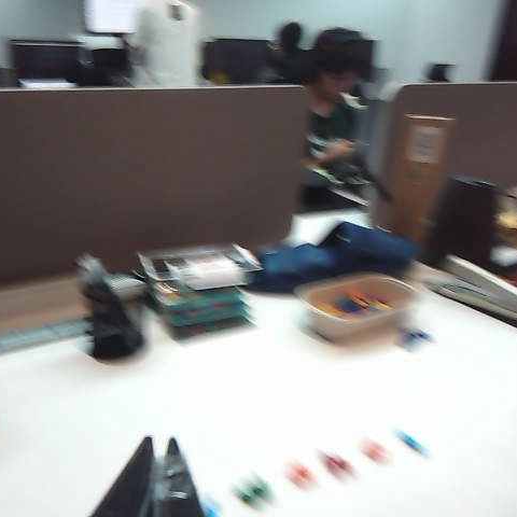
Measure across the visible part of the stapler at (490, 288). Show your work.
True size ≈ 6.3 cm
Edges: (482, 309), (496, 276)
Size in the image = √((496 - 482)² + (309 - 276)²) = 36 px
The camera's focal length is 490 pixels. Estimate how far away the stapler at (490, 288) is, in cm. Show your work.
Depth = focal length · true size / size in the image = 490 · 6.3 / 36 = 85.8 cm
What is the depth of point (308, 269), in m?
0.85
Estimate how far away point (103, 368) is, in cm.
63.9
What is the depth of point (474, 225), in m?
0.93
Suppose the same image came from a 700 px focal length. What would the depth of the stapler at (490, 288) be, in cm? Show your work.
Depth = focal length · true size / size in the image = 700 · 6.3 / 36 = 122.5 cm
